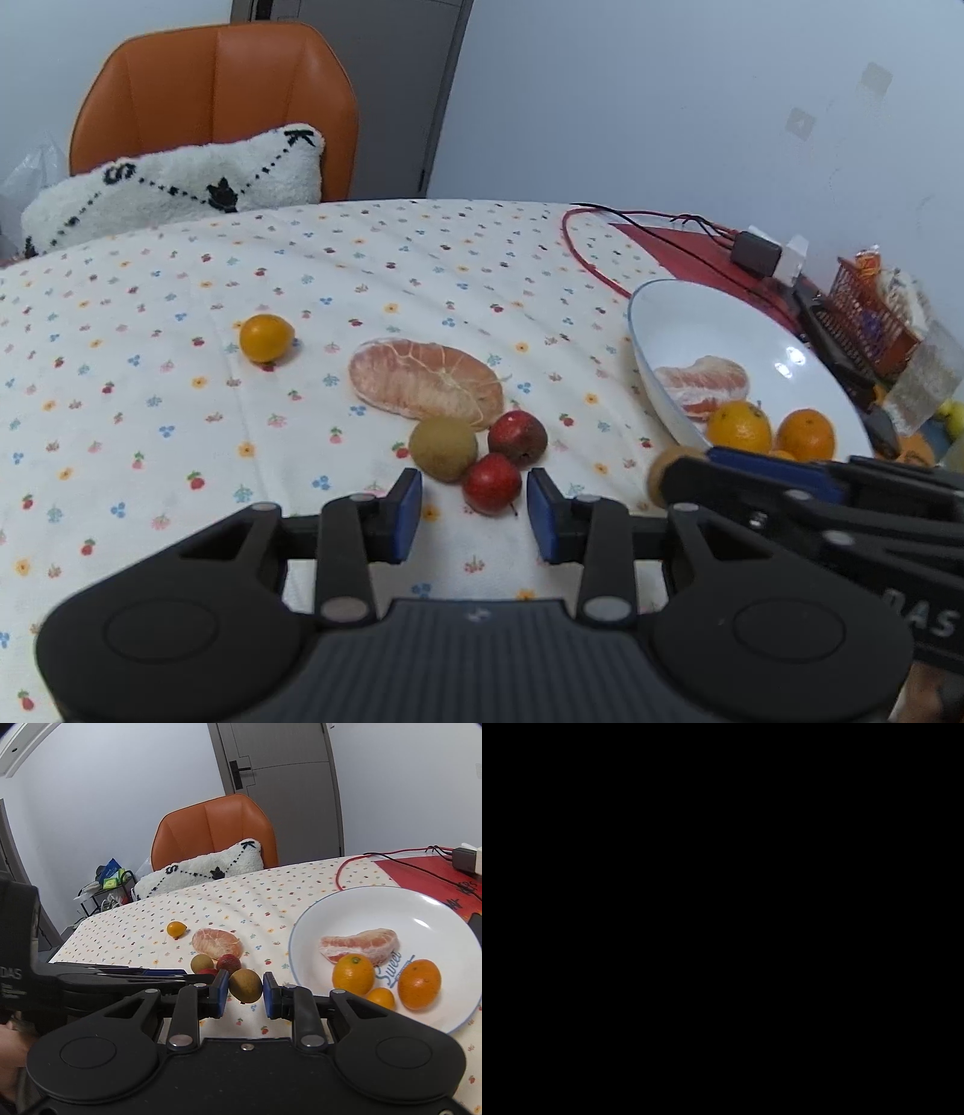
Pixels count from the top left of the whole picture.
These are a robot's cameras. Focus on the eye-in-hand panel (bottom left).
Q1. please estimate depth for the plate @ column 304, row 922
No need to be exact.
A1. 9 in

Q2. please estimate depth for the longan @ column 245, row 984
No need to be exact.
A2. 5 in

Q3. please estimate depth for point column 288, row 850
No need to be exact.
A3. 70 in

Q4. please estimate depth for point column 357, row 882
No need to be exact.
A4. 14 in

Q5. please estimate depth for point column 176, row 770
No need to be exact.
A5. 55 in

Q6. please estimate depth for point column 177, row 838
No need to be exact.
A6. 32 in

